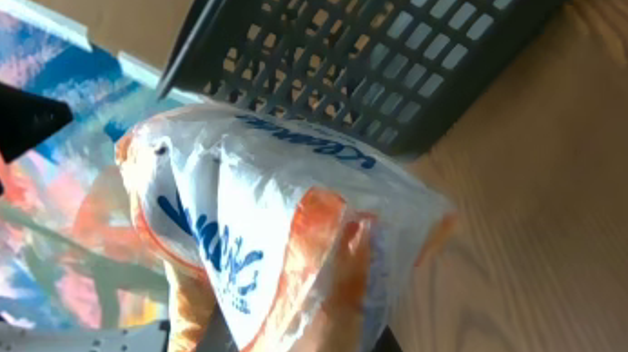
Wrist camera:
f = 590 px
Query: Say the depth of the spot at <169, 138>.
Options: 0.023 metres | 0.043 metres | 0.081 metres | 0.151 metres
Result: 0.081 metres
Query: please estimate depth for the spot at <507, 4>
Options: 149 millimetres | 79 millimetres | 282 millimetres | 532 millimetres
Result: 532 millimetres
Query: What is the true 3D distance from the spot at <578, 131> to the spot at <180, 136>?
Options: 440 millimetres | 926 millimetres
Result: 440 millimetres
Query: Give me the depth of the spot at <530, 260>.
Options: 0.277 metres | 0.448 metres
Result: 0.448 metres
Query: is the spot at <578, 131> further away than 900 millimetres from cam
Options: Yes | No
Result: No
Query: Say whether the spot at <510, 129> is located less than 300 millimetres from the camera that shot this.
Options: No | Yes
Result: No
